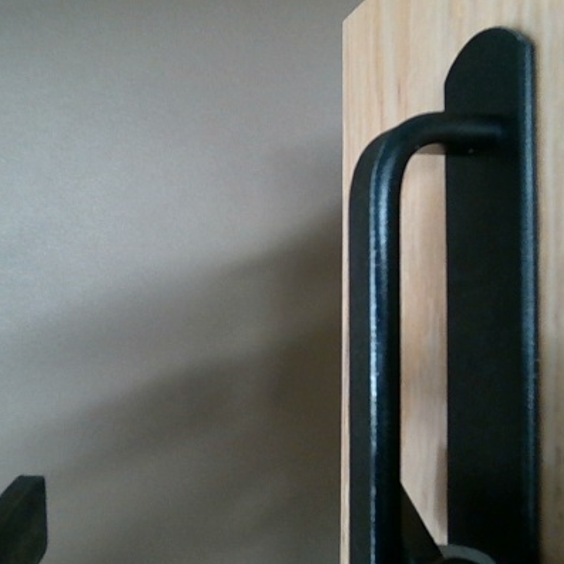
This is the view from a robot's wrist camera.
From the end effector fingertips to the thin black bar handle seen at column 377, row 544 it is 6.5 centimetres.
